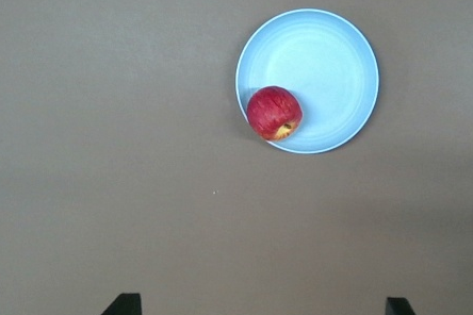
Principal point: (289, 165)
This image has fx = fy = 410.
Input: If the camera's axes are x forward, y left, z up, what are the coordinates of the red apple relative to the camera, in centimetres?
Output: (54.1, 2.0, 6.8)
